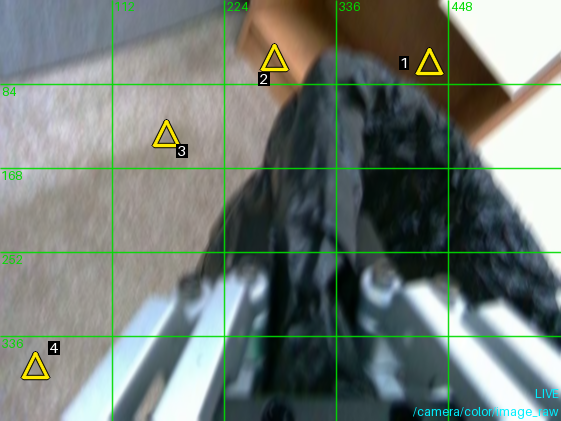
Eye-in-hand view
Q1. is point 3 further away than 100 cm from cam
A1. No.

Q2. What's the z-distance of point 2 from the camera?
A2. Approx. 54.4 cm.

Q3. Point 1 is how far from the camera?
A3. Approx. 66.1 cm.

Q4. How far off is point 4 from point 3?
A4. Approx. 26.1 cm.

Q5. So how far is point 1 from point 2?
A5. Approx. 38.1 cm.

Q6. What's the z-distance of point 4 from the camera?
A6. Approx. 25.4 cm.

